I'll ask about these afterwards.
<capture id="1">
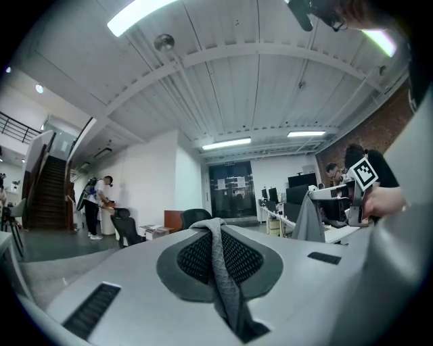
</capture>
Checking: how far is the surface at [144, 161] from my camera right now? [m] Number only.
2.28
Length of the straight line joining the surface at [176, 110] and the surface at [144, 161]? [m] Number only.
1.48
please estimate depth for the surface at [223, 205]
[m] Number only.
4.25
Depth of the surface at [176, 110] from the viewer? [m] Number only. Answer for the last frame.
1.80
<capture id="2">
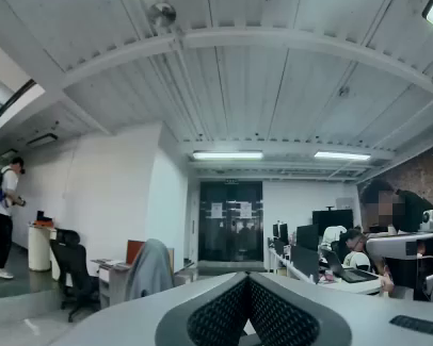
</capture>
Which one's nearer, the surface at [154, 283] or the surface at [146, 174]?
surface at [154, 283]
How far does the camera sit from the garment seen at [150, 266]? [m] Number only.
0.61
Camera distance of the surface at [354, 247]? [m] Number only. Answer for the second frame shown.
1.08
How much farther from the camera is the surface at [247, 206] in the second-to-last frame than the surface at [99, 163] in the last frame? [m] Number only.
1.39
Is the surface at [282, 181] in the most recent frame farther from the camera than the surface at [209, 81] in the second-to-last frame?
yes
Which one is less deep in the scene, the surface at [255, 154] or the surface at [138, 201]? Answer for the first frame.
surface at [138, 201]
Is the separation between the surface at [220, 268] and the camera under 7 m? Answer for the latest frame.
yes
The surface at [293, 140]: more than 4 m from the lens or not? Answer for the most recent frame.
no
